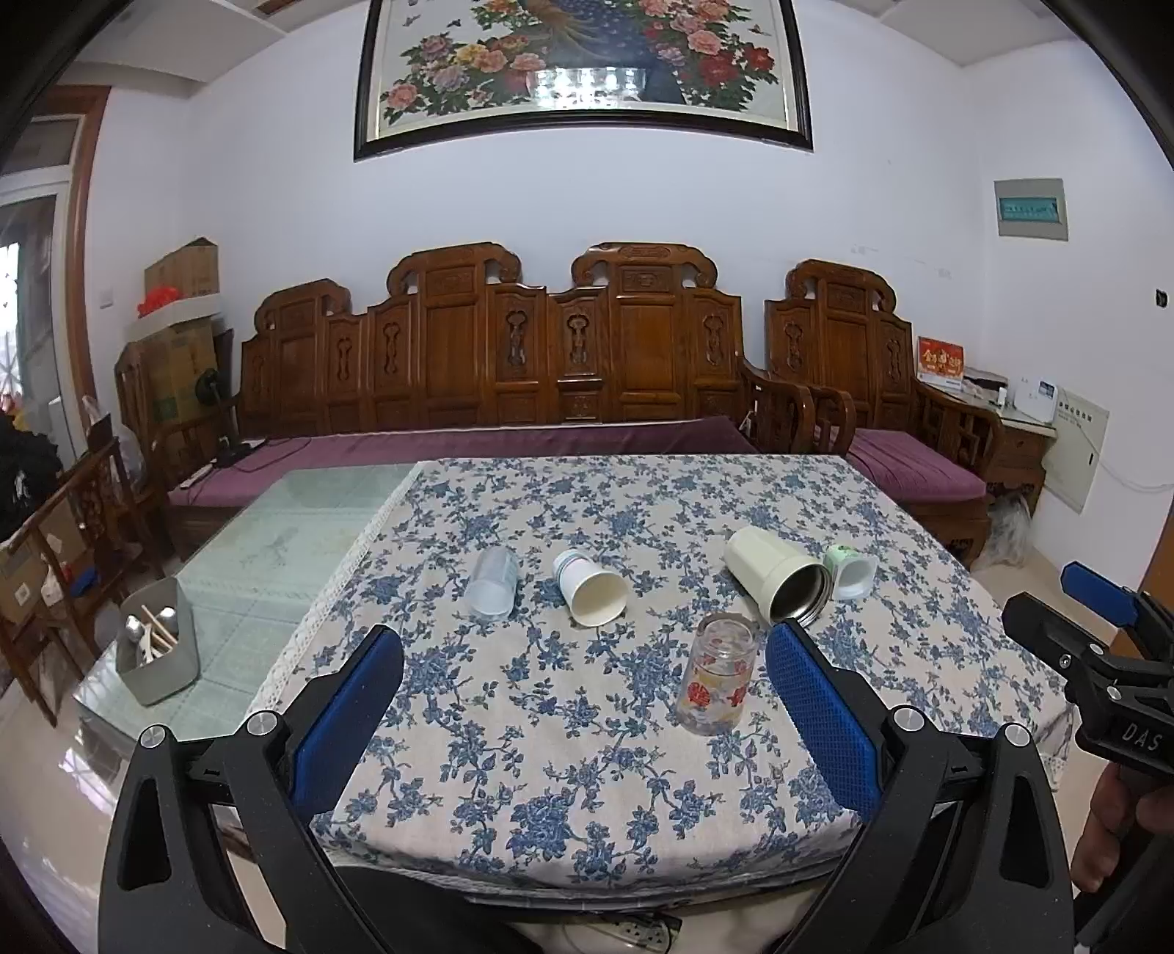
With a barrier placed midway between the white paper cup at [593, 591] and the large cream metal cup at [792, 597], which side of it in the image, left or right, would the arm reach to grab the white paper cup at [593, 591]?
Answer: left
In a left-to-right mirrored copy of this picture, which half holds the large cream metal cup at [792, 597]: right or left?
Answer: left
